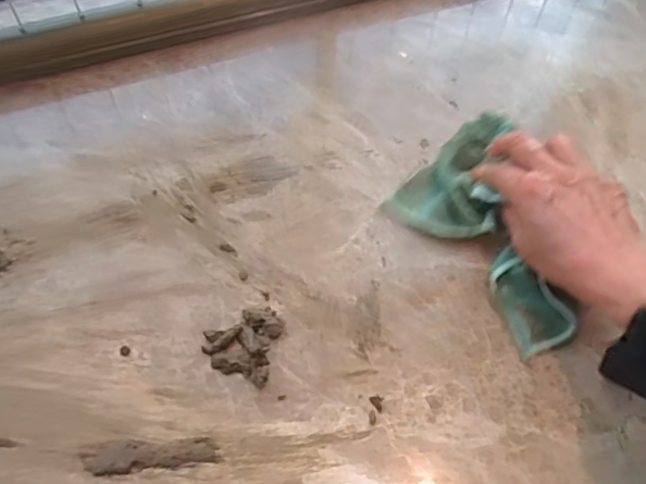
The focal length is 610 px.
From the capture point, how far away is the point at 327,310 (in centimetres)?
43.8

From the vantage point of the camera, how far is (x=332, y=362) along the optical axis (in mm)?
419

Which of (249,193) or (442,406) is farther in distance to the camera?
(249,193)

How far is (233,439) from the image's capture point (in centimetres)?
39.2

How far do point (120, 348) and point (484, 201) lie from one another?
0.286m

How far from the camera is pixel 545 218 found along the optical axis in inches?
15.82

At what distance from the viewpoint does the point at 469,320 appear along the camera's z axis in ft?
1.436

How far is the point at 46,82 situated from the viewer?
0.537 meters

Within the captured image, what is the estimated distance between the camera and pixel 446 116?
533 millimetres

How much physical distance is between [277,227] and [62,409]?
19.5 cm

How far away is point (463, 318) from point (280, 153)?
7.88 inches

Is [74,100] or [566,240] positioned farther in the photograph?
[74,100]

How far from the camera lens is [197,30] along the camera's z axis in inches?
22.47

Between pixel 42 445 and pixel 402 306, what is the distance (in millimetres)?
255

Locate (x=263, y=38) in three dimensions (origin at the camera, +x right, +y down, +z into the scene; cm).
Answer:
(-5.6, -19.3, 57.6)

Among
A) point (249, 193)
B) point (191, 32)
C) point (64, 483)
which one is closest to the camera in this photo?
point (64, 483)

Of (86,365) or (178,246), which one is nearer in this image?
(86,365)

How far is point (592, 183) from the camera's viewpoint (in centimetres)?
41.2

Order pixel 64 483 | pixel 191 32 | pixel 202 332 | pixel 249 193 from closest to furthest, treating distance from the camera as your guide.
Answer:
pixel 64 483, pixel 202 332, pixel 249 193, pixel 191 32

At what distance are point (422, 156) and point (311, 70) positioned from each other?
0.136m

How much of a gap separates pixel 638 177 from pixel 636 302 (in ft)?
0.633

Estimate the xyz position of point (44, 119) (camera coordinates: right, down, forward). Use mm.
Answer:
(-237, -104, 517)

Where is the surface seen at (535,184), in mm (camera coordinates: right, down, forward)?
(144, -39, 410)
